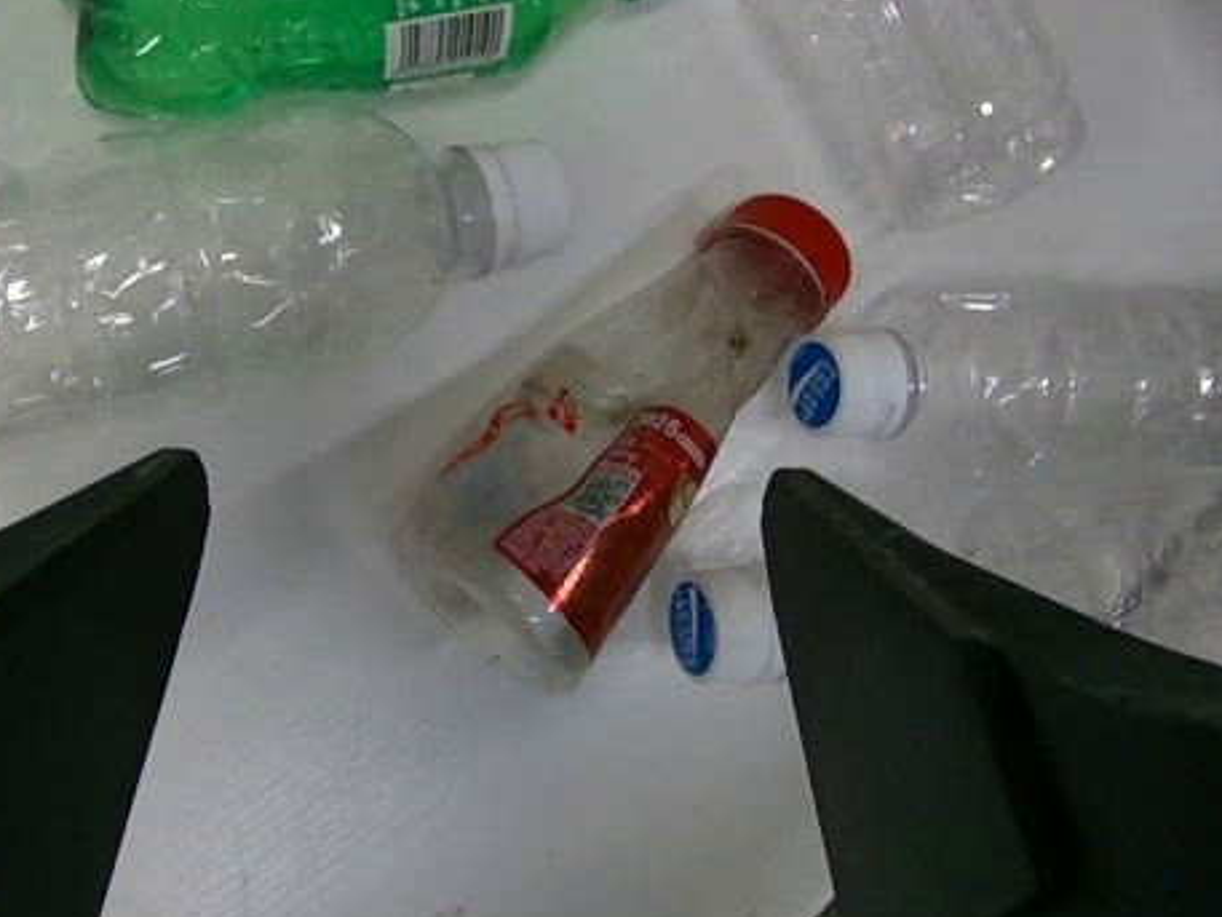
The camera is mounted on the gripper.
Would moving the red-labelled bottle at (554, 509) rightward in the camera view bring it horizontally closer to the white-capped bottle at (1030, 370)?

yes

Suppose the red-labelled bottle at (554, 509) is centered in the frame; which way should the camera turn to center the white-capped bottle at (1030, 370) instead, right or left?

right

